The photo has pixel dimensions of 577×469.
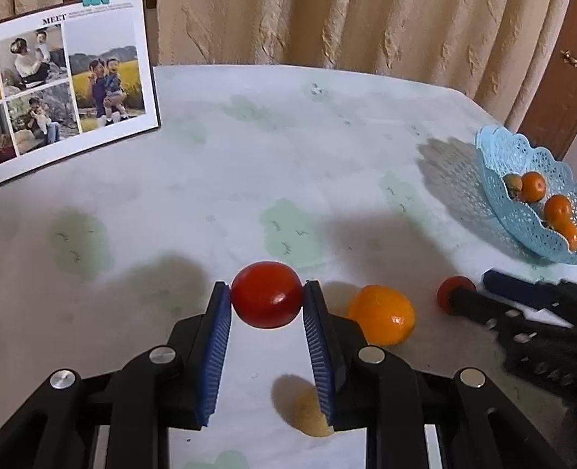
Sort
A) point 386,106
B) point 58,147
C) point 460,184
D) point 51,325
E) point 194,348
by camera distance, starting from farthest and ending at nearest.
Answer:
1. point 386,106
2. point 460,184
3. point 58,147
4. point 51,325
5. point 194,348

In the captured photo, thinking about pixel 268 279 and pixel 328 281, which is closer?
pixel 268 279

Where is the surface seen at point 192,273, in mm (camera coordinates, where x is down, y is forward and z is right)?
(26, 210, -61)

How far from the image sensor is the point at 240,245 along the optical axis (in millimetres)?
233

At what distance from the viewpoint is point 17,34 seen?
6.76 inches

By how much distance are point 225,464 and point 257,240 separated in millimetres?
152

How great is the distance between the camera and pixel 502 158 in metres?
0.363

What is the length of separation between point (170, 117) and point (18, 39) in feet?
0.604

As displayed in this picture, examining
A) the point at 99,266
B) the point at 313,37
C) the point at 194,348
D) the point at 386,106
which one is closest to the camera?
the point at 194,348

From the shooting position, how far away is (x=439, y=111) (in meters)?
0.482

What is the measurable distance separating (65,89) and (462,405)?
0.331 metres

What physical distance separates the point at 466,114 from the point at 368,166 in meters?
0.330

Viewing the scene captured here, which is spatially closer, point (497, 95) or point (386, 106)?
point (386, 106)

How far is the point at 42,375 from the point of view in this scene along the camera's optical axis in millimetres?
139

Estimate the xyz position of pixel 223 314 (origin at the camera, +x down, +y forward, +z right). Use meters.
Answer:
(0.026, 0.106, -0.021)

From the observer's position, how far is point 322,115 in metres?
0.384

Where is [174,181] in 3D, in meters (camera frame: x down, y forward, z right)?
(-0.043, 0.263, -0.094)

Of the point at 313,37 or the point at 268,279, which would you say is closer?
the point at 268,279

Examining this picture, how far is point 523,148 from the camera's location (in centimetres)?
36.2

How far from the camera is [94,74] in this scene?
240 millimetres

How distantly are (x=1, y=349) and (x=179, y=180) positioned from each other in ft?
0.627

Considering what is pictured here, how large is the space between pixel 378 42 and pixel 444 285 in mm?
627

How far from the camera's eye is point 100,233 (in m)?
0.213
